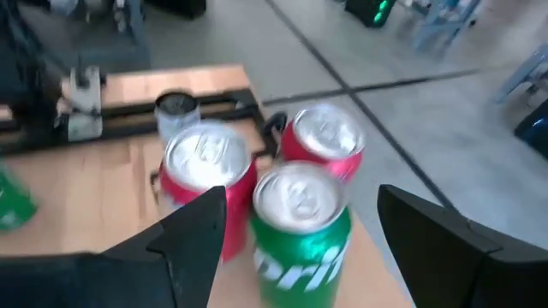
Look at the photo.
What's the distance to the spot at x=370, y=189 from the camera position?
About 1520 millimeters
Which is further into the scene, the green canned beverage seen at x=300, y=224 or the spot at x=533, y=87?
The spot at x=533, y=87
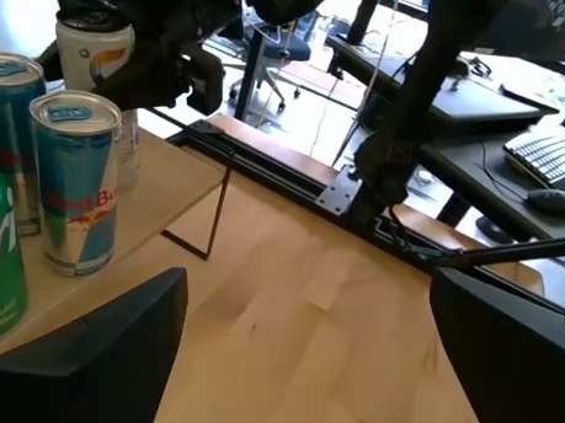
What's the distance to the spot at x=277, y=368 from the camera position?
About 464 millimeters
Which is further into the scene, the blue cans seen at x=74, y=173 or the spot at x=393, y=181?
The spot at x=393, y=181
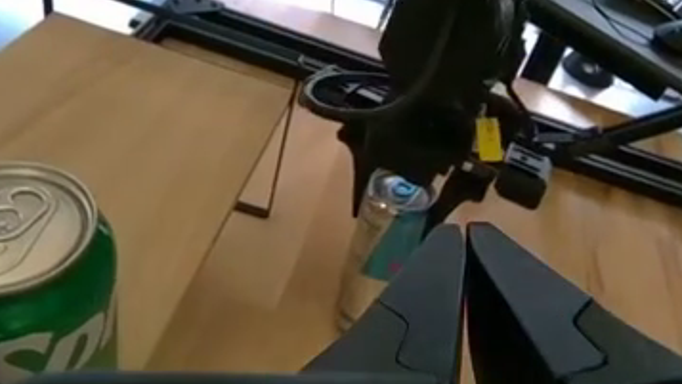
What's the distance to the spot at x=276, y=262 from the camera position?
About 556 millimeters
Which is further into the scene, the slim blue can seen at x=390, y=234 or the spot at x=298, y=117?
The spot at x=298, y=117
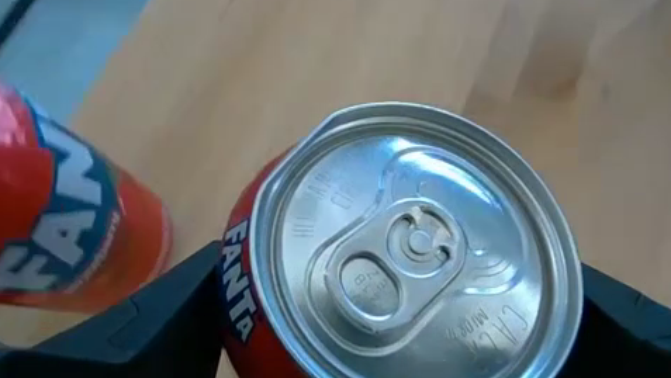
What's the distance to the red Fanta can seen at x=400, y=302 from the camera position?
About 73 millimeters
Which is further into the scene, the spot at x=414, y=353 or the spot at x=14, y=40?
The spot at x=14, y=40
